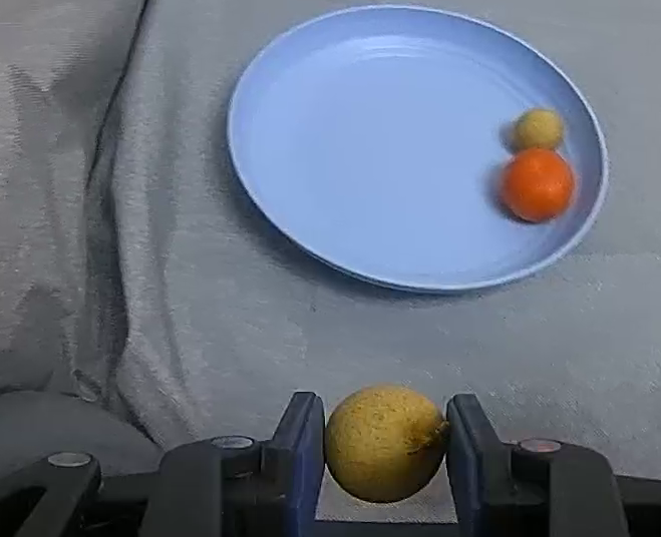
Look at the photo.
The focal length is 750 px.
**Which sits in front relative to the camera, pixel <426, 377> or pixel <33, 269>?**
pixel <33, 269>

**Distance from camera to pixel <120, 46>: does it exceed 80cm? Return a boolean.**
False

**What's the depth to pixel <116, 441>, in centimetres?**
26.9

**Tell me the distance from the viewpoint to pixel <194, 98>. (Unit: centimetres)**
39.8

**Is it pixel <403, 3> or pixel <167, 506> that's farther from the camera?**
pixel <403, 3>

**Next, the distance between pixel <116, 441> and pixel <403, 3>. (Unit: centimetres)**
33.8

